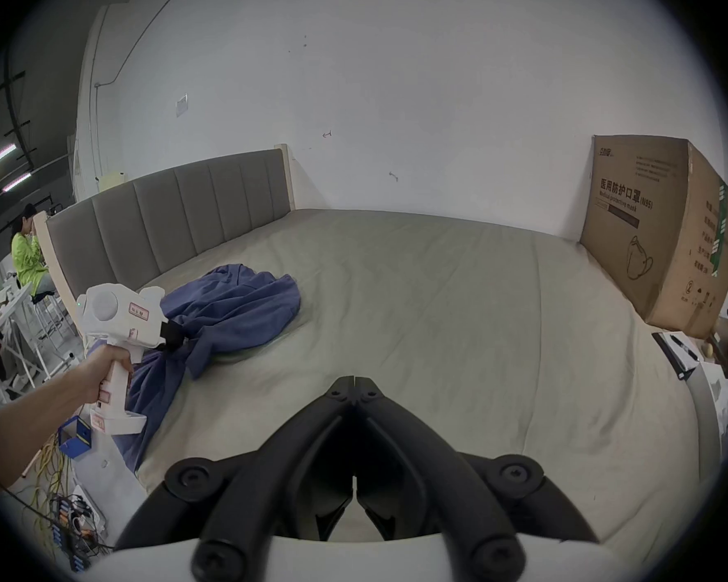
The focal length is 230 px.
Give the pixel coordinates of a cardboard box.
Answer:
(661, 230)

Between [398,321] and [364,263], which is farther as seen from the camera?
[364,263]

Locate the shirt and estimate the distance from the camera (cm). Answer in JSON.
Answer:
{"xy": [235, 303], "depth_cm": 41.7}

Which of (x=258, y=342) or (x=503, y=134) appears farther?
(x=503, y=134)

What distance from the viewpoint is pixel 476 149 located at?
789 millimetres

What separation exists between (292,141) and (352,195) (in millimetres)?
462

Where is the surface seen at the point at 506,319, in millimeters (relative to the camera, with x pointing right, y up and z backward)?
(264, -54, -383)

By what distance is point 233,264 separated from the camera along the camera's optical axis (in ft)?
2.065

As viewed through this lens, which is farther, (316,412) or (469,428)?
(469,428)

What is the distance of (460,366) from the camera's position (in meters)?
0.306

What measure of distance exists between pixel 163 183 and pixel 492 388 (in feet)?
3.304

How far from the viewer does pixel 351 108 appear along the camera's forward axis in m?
0.868

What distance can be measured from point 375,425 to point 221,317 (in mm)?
410

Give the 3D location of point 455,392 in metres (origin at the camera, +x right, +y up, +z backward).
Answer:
(0.119, -0.131, -0.272)

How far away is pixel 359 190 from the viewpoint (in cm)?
108.3

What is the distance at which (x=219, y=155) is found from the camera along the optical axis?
4.119 ft

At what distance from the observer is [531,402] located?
239 mm

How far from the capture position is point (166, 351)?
0.298 m

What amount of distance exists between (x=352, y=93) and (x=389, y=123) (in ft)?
0.786
